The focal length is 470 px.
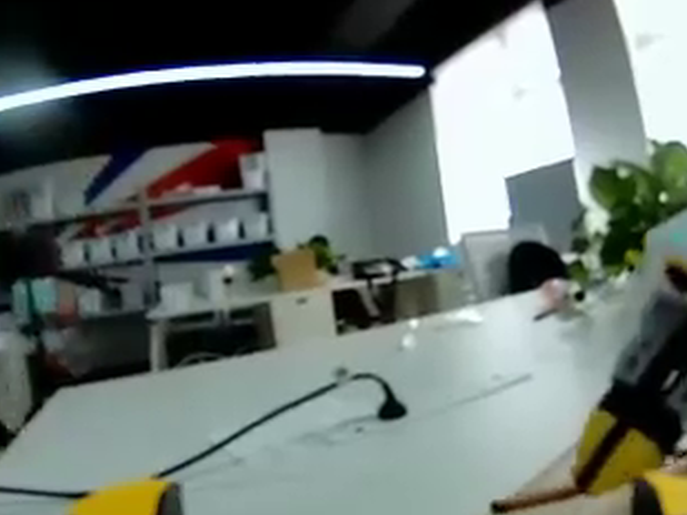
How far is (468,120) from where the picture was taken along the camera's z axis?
383.2 centimetres

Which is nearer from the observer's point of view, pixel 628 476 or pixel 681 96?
pixel 628 476

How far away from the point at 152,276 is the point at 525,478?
4776mm

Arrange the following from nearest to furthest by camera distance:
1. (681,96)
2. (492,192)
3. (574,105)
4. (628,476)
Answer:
1. (628,476)
2. (681,96)
3. (574,105)
4. (492,192)

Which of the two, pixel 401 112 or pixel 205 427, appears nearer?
pixel 205 427

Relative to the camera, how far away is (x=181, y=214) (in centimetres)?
480.7

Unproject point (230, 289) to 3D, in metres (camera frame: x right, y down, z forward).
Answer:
(-0.779, 0.213, 3.113)

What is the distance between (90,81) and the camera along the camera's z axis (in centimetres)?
302.1

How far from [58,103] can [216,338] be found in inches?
114.79

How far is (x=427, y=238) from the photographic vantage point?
462.7 cm

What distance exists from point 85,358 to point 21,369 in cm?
130.2

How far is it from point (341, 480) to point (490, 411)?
0.20m

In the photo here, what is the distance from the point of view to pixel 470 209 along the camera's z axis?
155.88 inches

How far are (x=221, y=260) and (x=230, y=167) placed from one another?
42.05 inches

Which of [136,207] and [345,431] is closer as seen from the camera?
[345,431]

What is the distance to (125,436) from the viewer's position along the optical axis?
0.55m

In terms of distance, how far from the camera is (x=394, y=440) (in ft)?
1.49

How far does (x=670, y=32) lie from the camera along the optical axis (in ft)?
6.22

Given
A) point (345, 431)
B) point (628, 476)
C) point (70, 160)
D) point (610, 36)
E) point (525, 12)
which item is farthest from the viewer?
point (70, 160)

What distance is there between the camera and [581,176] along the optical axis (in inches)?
104.32

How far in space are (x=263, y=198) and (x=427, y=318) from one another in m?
4.19

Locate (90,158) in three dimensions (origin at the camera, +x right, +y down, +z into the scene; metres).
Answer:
(-2.915, -1.129, 4.649)

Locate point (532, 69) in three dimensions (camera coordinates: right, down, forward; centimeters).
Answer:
(135.2, -141.6, 303.7)
